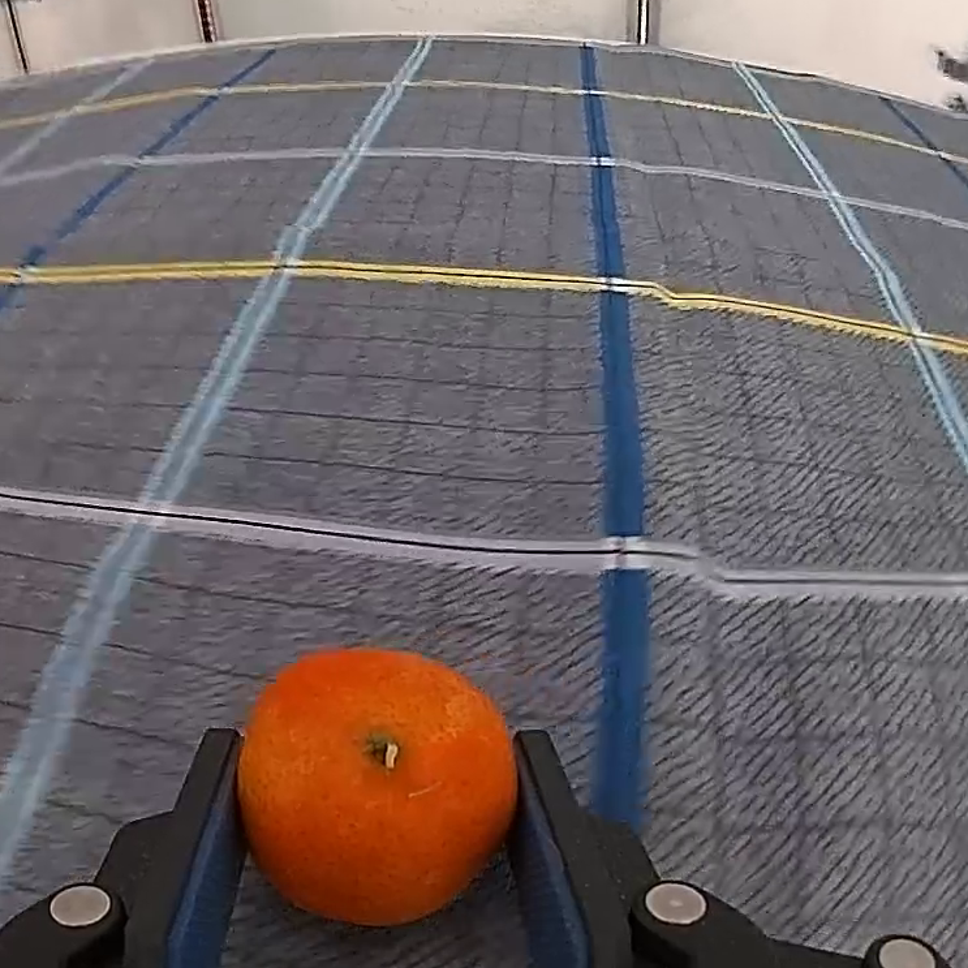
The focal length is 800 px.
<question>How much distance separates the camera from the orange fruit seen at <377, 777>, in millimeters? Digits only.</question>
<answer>93</answer>
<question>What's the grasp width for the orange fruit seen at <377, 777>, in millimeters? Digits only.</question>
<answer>35</answer>
